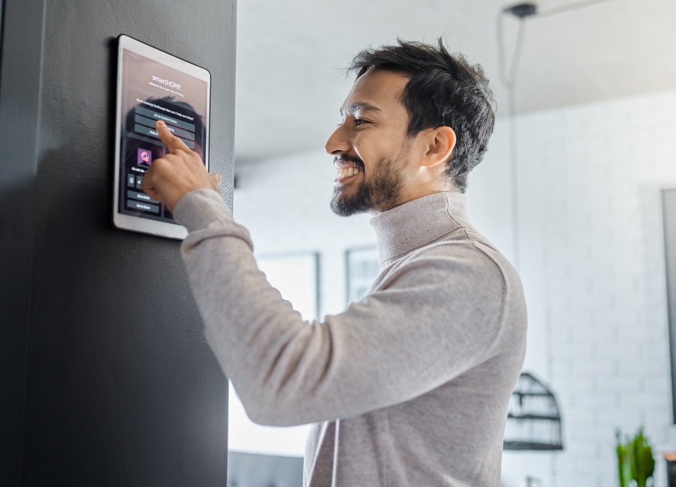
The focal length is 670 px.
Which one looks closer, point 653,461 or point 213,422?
point 213,422

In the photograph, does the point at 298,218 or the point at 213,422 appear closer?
the point at 213,422

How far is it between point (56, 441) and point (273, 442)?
420cm

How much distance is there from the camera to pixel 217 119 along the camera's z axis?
41.6 inches

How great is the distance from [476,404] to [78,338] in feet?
1.69

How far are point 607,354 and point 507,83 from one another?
1588 mm

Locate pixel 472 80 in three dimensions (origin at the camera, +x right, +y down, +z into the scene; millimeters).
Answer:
(253, -307, 1256)

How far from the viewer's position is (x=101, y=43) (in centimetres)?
88

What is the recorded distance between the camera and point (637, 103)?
378 cm

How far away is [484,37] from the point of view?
10.2 feet

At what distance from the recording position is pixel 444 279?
32.0 inches

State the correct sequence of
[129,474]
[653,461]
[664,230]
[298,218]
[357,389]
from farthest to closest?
[298,218] → [664,230] → [653,461] → [129,474] → [357,389]

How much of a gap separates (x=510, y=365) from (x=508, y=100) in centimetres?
326

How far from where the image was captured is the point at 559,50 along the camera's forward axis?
322 centimetres

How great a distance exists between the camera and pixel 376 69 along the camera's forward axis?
3.89ft

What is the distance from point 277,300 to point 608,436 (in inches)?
135

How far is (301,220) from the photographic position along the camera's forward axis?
16.4ft

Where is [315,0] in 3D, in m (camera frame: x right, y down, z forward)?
(-0.09, -1.00, 2.76)

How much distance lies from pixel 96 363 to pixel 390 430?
38 cm

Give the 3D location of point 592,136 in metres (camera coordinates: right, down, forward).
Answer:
(1.48, -0.63, 3.89)

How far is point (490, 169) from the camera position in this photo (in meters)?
4.23

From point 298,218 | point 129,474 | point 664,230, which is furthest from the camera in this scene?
point 298,218
